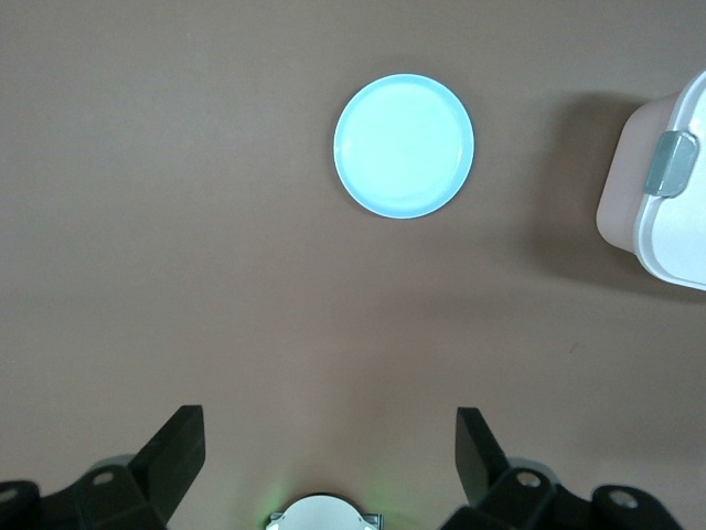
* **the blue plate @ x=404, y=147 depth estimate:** 580 mm
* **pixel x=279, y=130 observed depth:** 581 mm
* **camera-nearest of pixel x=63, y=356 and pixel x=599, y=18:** pixel x=599, y=18
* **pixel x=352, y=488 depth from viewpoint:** 703 mm
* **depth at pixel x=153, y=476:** 115 mm
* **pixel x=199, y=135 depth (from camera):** 583 mm
